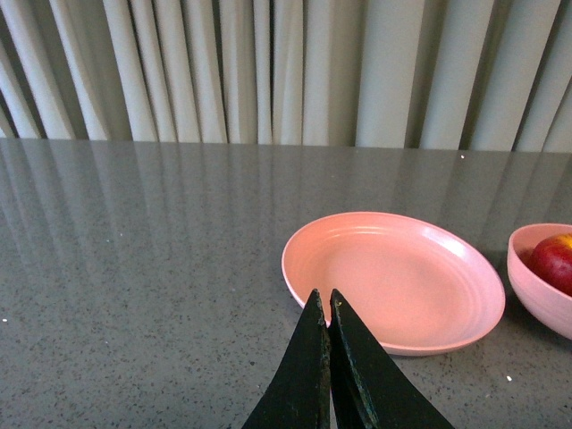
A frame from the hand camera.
Does the spot at <220, 267> lie beyond 800 millimeters of the camera?
A) Yes
B) No
=> B) No
how about the spot at <200, 166>, is it farther than 1000 millimeters from the camera
A) Yes
B) No
=> B) No
Could you estimate how far the spot at <470, 333> is from the camera?
A) 387 millimeters
B) 545 millimeters
C) 275 millimeters
D) 768 millimeters
=> C) 275 millimeters
What margin of depth does the spot at <248, 137> have over the spot at <240, 18>?
A) 32 millimeters
B) 259 millimeters
C) 64 millimeters
D) 129 millimeters
=> D) 129 millimeters
What is the distance between the camera and the spot at <82, 211>?
A) 462 millimeters
B) 1575 millimeters
C) 853 millimeters
D) 2910 millimeters
=> A) 462 millimeters
